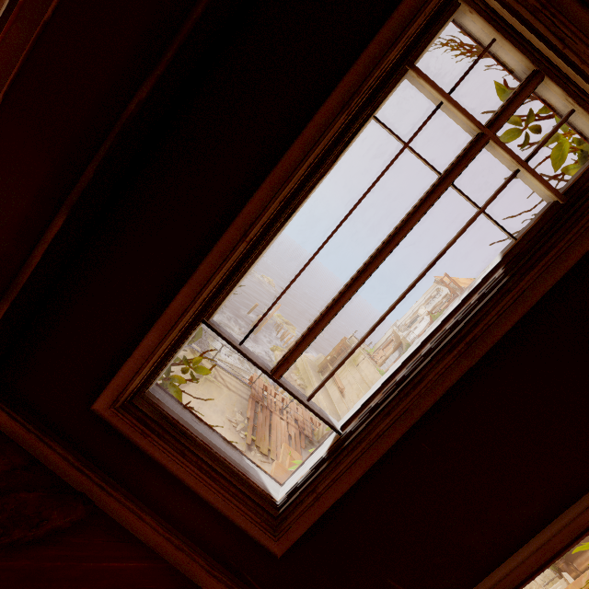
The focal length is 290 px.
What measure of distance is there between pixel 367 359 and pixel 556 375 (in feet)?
102

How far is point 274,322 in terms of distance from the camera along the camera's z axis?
51844 millimetres

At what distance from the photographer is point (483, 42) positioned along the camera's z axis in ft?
4.79

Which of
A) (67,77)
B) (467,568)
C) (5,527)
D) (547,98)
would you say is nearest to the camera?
(67,77)

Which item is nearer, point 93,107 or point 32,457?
point 93,107

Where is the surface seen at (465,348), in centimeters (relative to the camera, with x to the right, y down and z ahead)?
(80, 25, 138)

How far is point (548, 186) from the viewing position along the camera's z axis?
139 centimetres

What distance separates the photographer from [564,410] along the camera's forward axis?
1.45m

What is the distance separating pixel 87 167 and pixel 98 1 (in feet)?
2.03

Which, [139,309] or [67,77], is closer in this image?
[67,77]

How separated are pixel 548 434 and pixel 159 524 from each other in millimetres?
2125

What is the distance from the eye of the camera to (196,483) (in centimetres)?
159

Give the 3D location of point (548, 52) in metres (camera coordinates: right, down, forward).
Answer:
(1.11, -1.05, 1.28)

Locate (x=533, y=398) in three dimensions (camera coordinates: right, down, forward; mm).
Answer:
(1176, 510, 1450)

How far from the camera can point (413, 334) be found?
114 feet

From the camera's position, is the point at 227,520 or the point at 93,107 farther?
the point at 227,520

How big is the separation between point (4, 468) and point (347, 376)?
32.2m

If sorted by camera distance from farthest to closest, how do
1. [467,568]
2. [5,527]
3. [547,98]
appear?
[467,568]
[547,98]
[5,527]

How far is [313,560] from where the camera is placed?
1658 mm

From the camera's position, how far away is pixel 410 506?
1573 millimetres

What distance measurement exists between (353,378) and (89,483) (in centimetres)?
3099

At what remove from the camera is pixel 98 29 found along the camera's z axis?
3.76ft

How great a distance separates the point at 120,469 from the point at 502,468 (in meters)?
2.06
